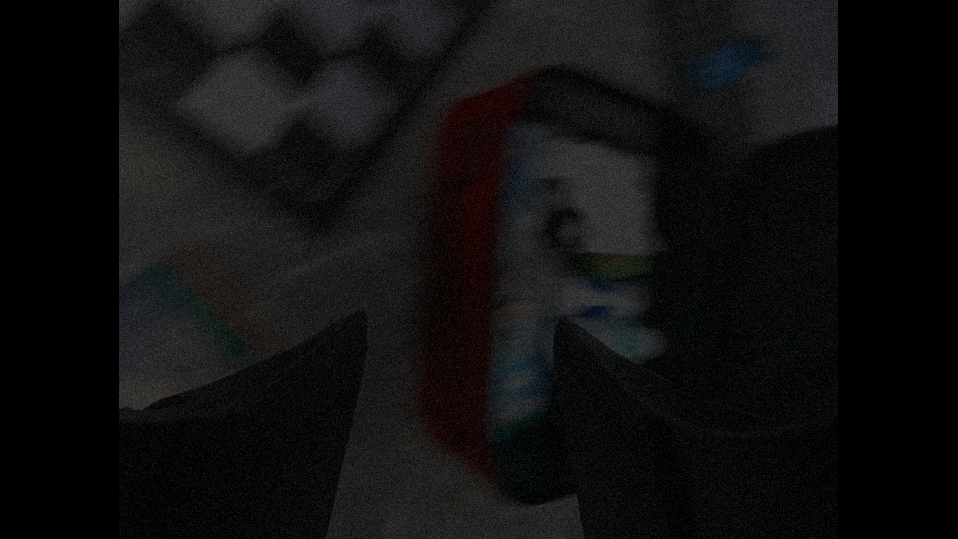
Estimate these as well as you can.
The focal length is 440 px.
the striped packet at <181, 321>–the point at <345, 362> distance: 14.3 cm.
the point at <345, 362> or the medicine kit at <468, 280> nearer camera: The point at <345, 362>.
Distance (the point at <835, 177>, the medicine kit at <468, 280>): 26.3 cm.
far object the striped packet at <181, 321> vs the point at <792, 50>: The point at <792, 50>.
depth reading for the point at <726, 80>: 45.3 cm.
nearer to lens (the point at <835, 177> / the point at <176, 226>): The point at <176, 226>.
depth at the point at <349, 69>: 23.7 cm.
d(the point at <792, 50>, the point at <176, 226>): 74.8 cm.
